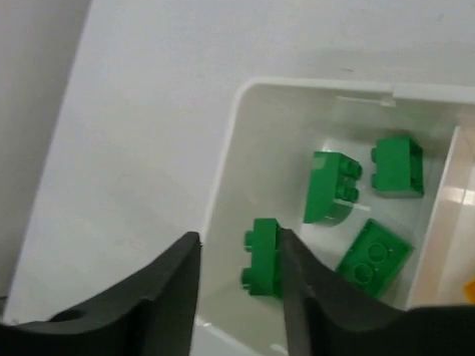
The along-axis distance from the fingertips to the green brick at (377, 255) works out to 4.2 centimetres.
To bring the tool in line with the green brick at (377, 255), nudge it right.
